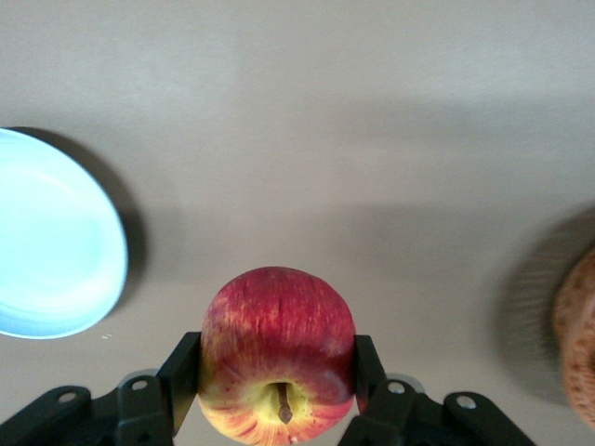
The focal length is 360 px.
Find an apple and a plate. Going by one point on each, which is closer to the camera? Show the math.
Apple: pixel (275, 380), depth ~ 12.9 cm
Plate: pixel (62, 239), depth ~ 33.0 cm
Comparison: 12.9 < 33.0
Closer to the camera: apple
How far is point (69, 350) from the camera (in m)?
0.38
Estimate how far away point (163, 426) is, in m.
0.09
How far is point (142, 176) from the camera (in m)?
0.32
